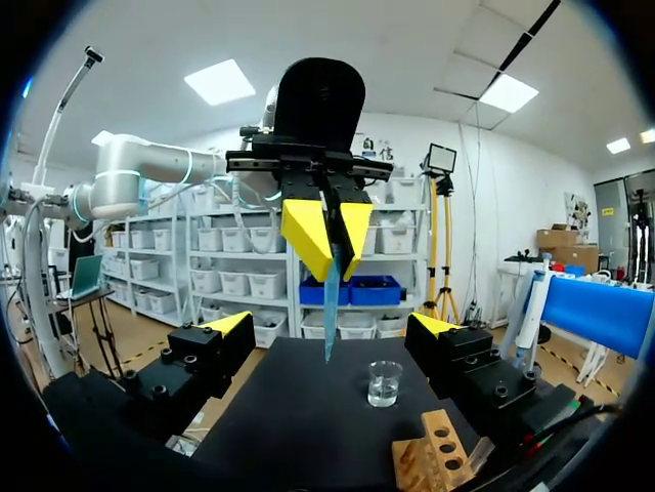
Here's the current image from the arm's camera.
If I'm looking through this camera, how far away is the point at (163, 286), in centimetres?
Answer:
Depth: 196.1 cm.
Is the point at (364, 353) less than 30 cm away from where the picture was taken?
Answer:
no
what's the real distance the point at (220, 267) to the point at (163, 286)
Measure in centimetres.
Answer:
My estimate is 81.4 cm.
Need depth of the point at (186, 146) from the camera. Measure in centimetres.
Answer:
Its depth is about 253.0 cm.
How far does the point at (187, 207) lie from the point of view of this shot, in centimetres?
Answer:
Estimated at 196.9 cm.
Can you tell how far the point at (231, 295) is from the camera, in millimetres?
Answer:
Somewhere near 1866 mm.
